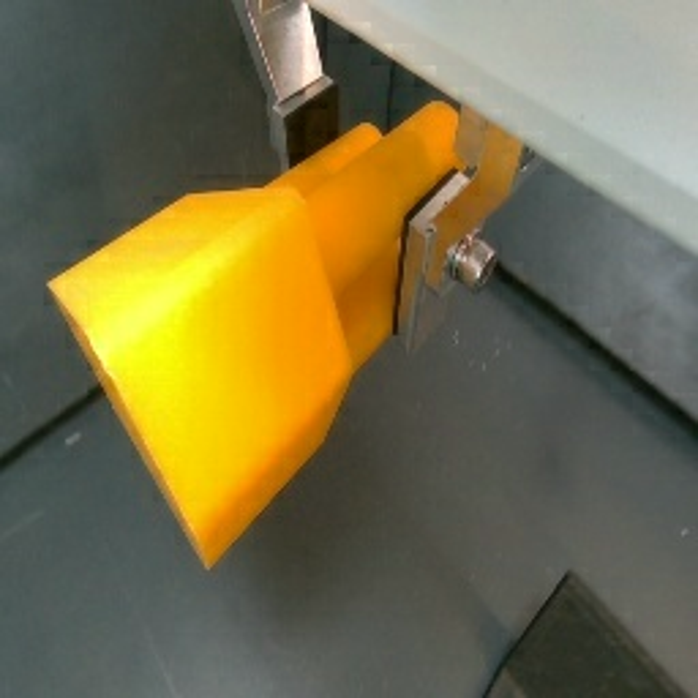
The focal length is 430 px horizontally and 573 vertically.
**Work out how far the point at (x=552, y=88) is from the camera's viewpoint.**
6.4 cm.

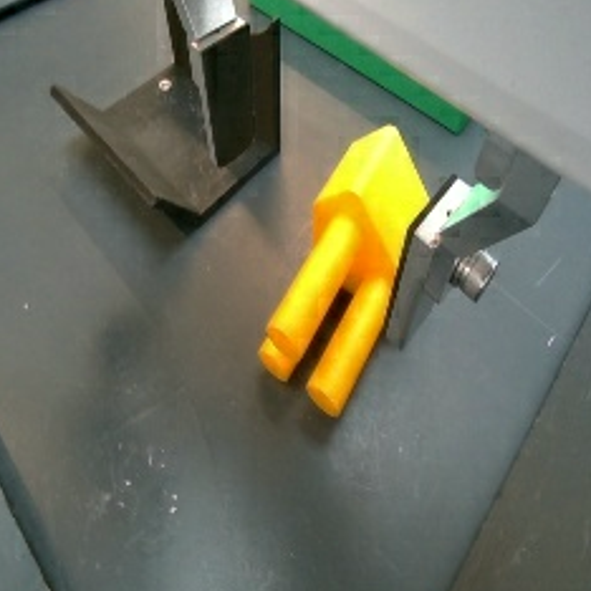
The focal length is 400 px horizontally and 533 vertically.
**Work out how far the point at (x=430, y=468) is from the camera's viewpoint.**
19.5 cm.

